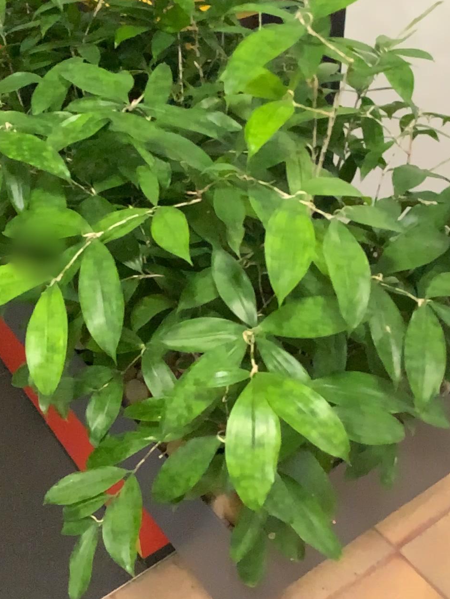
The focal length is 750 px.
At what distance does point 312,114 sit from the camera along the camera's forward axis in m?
0.76

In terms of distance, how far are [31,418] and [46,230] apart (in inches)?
42.1

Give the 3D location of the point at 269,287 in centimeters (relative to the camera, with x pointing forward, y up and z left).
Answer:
(83, 1, -5)

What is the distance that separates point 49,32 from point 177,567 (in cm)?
101

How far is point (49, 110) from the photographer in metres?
0.88

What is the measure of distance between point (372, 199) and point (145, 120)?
26 cm

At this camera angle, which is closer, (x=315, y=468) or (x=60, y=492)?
(x=60, y=492)

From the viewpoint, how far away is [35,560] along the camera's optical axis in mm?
1464

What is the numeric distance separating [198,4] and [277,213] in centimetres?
45

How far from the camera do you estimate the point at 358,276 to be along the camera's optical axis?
0.64 m

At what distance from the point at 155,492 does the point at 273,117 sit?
413mm

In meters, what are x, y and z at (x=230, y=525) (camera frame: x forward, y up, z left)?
(0.87, -0.26, -0.01)

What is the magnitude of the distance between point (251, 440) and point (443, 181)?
2.99ft

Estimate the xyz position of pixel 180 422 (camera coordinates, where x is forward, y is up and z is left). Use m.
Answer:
(0.68, -0.11, 0.04)

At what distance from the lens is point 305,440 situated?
614 mm

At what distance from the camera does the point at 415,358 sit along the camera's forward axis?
2.36 feet

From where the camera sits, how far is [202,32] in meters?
1.20

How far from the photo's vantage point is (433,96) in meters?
1.62

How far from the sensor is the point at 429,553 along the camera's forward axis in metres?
1.46
